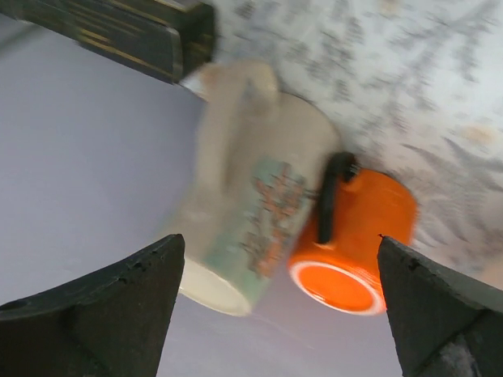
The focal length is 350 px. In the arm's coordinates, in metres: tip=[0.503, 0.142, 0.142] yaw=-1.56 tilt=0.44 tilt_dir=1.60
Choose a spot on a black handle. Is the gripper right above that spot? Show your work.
Black handle: at (327, 206)
Going straight down, the gripper lands at: (365, 88)
Offset right in the picture ≈ 0.001 m
Offset up in the picture ≈ -0.058 m
Picture right, in the arm's axes = (cos(yaw), sin(yaw)) = (cos(-1.56), sin(-1.56)) = (0.011, -1.000)
Picture up, in the arm's axes = (-sin(yaw), cos(yaw)) = (1.000, 0.011)
Move = offset right × picture right + offset up × picture up = 0.001 × (0.011, -1.000) + (-0.058) × (1.000, 0.011) = (-0.058, -0.002) m
New position = tip + move = (0.503, 0.142) + (-0.058, -0.002) = (0.445, 0.140) m
Distance to move = √((-0.058)² + (-0.002)²) = 0.058 m
Lined up (within 0.02 m)? 0.058 ≥ 0.02, so no
